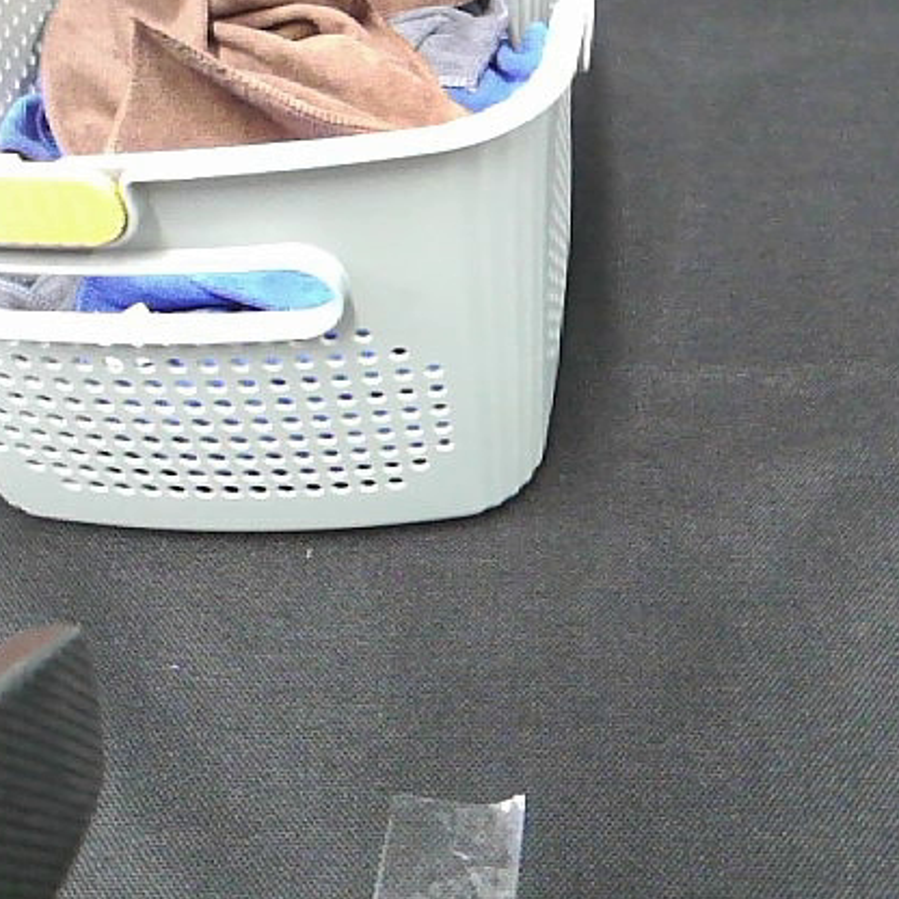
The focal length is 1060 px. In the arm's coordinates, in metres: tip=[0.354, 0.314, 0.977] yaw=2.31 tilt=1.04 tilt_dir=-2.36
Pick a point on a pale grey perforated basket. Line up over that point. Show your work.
Pale grey perforated basket: at (269, 413)
Where the gripper would land: below the picture
Error right in the picture ≈ -0.090 m
Error up in the picture ≈ 0.173 m
Picture right, in the arm's axes = (cos(yaw), sin(yaw)) = (cos(2.31), sin(2.31)) = (-0.674, 0.739)
Picture up, in the arm's axes = (-sin(yaw), cos(yaw)) = (-0.739, -0.674)
Move = error right × picture right + error up × picture up = -0.090 × (-0.674, 0.739) + 0.173 × (-0.739, -0.674) = (-0.067, -0.183) m
Goal = tip + move = (0.354, 0.314) + (-0.067, -0.183) = (0.287, 0.131) m
Distance to move = √((-0.067)² + (-0.183)²) = 0.195 m
Lined up before the move (within 0.02 m)? 0.195 ≥ 0.02, so no
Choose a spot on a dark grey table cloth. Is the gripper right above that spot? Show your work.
Dark grey table cloth: at (809, 381)
Where the gripper would land: below the picture
Error right in the picture ≈ 0.116 m
Error up in the picture ≈ 0.253 m
Picture right, in the arm's axes = (cos(yaw), sin(yaw)) = (cos(2.31), sin(2.31)) = (-0.674, 0.739)
Picture up, in the arm's axes = (-sin(yaw), cos(yaw)) = (-0.739, -0.674)
Move = error right × picture right + error up × picture up = 0.116 × (-0.674, 0.739) + 0.253 × (-0.739, -0.674) = (-0.265, -0.085) m
Goal = tip + move = (0.354, 0.314) + (-0.265, -0.085) = (0.089, 0.229) m
Distance to move = √((-0.265)² + (-0.085)²) = 0.278 m
Lined up (within 0.02 m)? 0.278 ≥ 0.02, so no
